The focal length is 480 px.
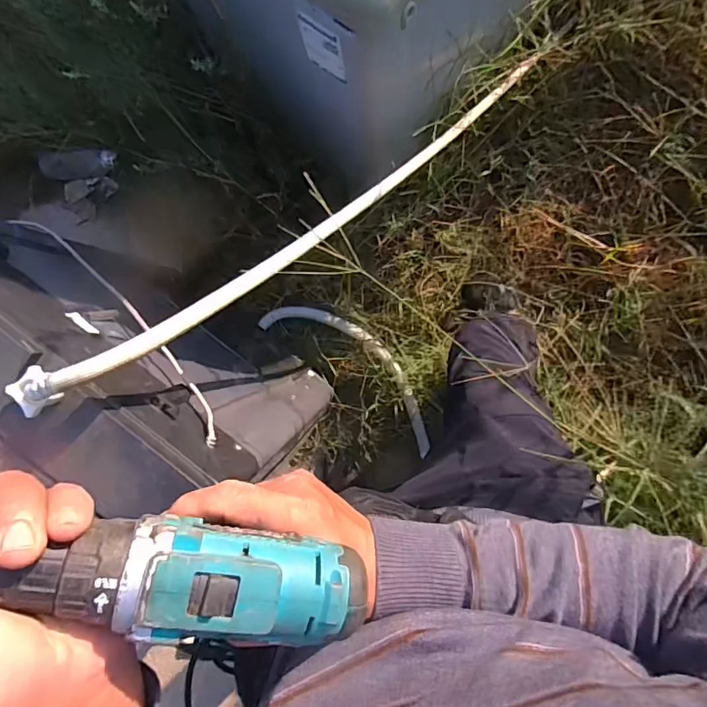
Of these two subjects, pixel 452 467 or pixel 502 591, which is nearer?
pixel 502 591

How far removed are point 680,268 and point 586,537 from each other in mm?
1047

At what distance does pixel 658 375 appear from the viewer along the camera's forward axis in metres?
1.201

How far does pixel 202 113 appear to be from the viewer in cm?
92.5

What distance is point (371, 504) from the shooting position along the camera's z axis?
496 millimetres

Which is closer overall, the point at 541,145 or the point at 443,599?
the point at 443,599

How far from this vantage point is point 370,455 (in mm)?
1357

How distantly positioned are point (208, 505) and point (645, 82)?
143.7 cm

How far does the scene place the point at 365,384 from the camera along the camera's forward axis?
132.6 centimetres

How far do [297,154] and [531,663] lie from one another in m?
0.962

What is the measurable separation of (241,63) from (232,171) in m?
0.227

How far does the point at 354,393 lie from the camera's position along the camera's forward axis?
4.470 ft

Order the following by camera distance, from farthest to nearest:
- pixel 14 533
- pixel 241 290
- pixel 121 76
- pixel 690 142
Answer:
1. pixel 690 142
2. pixel 121 76
3. pixel 241 290
4. pixel 14 533

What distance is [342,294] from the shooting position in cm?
129.2

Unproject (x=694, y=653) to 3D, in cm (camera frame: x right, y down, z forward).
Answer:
(18.6, 16.3, 25.8)

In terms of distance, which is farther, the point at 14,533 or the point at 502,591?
the point at 502,591

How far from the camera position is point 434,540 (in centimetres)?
32.6

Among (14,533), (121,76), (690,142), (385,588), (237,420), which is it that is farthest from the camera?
(690,142)

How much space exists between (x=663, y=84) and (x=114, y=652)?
152.1 centimetres

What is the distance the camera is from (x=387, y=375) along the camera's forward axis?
50.87 inches

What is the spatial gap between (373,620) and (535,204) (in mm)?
1232

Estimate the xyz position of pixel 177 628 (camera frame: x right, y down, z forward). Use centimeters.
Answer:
(-7.6, 11.9, 21.0)

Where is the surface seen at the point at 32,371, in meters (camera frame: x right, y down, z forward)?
(-0.299, 0.017, 0.457)
